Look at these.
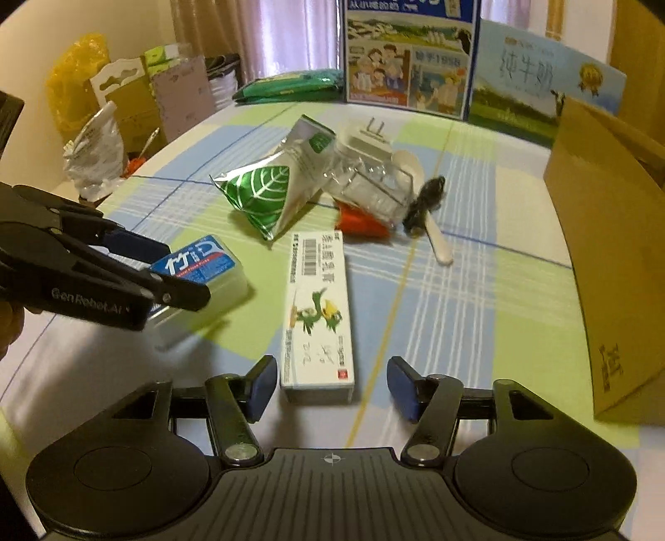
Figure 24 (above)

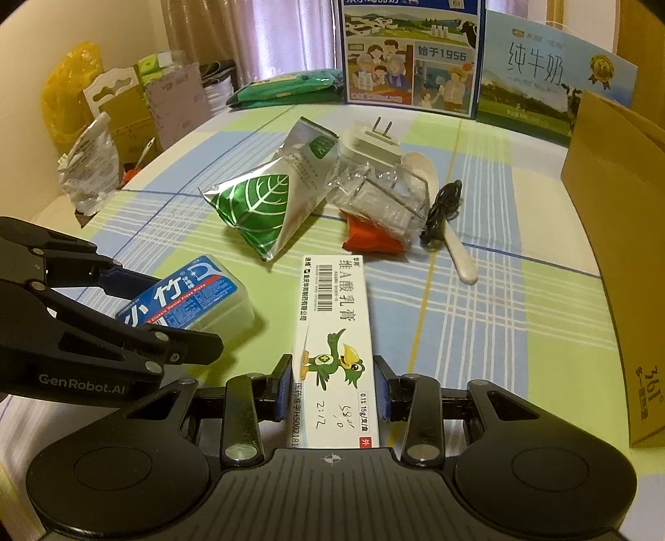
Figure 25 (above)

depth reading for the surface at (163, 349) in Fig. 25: 11.7 centimeters
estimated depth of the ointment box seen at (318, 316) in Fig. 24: 18.1 centimeters
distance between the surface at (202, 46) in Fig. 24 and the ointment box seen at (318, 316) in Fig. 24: 194.3 centimeters
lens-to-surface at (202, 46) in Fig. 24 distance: 128.8 centimeters
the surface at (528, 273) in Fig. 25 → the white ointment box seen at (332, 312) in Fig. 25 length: 17.0 centimeters
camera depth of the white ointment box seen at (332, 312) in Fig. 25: 14.9 centimeters
